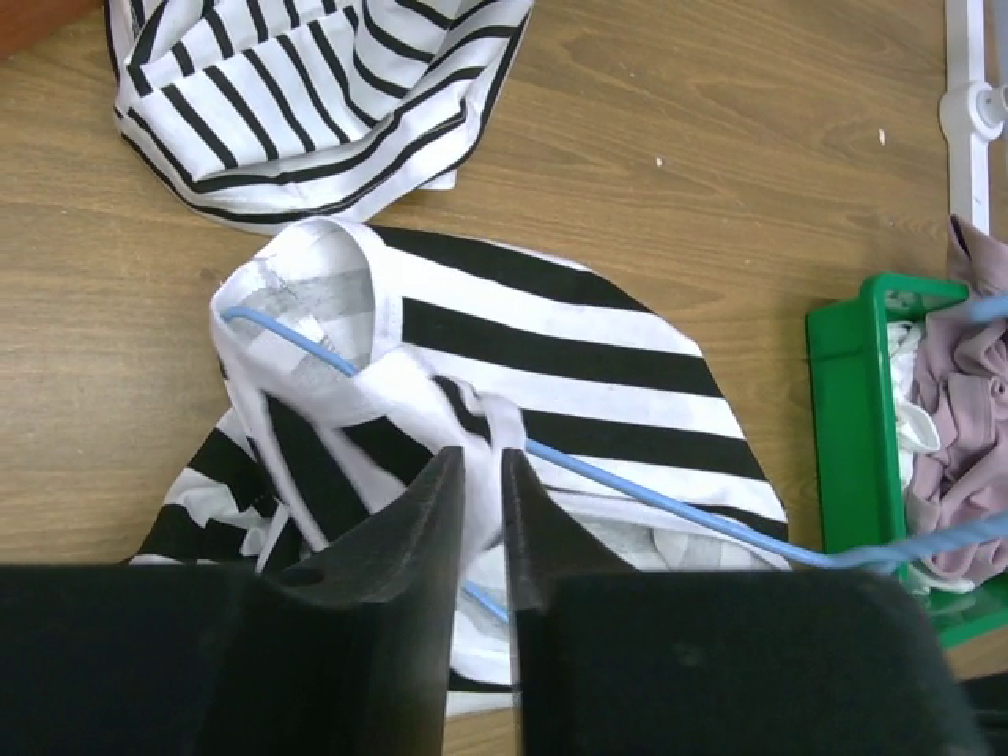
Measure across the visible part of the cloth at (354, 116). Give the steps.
Actual size ≈ 17.2 cm
Opposite edges: (115, 116), (489, 116)
Apparent size = 489 - 115 = 374 px
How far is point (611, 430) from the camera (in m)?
0.299
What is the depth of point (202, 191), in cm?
24.6
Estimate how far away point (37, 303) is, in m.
0.237
